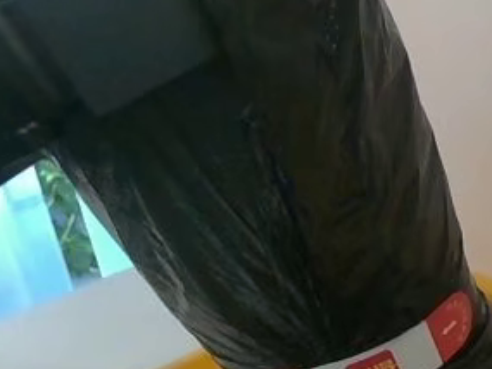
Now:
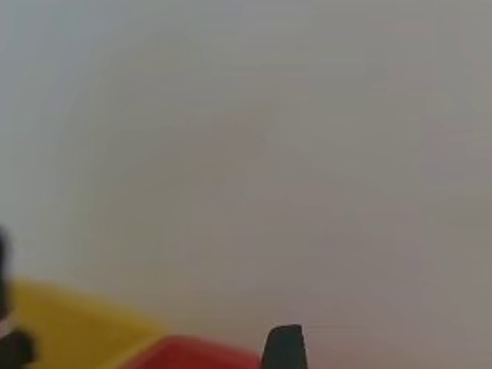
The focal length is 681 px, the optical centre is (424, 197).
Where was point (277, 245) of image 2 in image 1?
out of view
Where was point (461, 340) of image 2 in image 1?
out of view
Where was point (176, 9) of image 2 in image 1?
out of view
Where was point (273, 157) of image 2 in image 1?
out of view
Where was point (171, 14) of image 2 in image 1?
out of view
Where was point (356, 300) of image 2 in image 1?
out of view
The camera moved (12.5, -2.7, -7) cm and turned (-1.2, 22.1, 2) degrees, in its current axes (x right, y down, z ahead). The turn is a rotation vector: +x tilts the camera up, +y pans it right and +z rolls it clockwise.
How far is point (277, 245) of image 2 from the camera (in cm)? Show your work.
Match in image 1: out of view, so can't triangulate
Depth by eye ≈ 49.3 cm
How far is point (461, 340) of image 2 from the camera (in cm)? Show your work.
Match in image 1: out of view, so can't triangulate
Depth by eye ≈ 45.1 cm
